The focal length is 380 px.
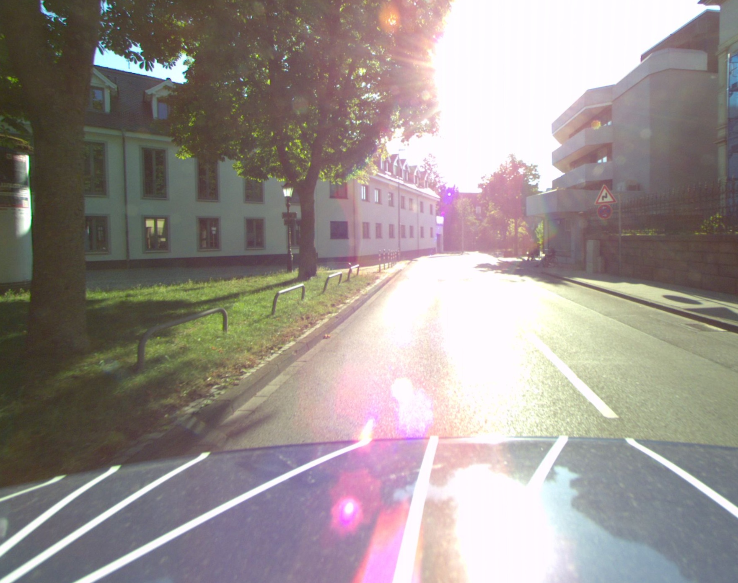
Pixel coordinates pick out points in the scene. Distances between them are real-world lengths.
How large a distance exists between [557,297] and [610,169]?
21484 mm

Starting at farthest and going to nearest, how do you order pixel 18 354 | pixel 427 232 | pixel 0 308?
1. pixel 427 232
2. pixel 0 308
3. pixel 18 354

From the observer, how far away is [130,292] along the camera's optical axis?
1193 cm

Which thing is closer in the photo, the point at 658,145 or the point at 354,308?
the point at 354,308

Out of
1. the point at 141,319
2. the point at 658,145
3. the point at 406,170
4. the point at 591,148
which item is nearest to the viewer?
the point at 141,319

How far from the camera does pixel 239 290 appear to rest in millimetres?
12191

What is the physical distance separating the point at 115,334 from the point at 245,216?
18.8m

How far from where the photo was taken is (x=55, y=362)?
498 cm

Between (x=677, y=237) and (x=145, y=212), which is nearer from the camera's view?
(x=677, y=237)

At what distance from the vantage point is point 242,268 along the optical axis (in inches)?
934

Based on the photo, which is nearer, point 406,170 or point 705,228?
point 705,228

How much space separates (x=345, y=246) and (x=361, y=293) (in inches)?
651

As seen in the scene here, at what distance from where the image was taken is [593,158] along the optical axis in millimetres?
28025

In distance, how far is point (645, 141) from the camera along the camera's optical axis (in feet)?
67.4

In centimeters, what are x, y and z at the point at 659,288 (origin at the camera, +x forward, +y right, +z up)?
(1005, 862, 4)

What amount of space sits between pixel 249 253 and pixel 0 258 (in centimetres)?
1354

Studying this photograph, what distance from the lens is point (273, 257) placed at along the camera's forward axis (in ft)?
84.2

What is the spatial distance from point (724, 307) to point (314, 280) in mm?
11412

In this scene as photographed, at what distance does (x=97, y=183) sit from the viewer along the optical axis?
2133cm

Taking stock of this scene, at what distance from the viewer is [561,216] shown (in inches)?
910

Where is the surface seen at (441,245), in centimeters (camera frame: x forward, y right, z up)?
(5214, 1048, 654)

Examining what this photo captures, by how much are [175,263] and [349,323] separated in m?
18.3

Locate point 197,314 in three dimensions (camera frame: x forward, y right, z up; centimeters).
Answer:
(846, -330, -39)
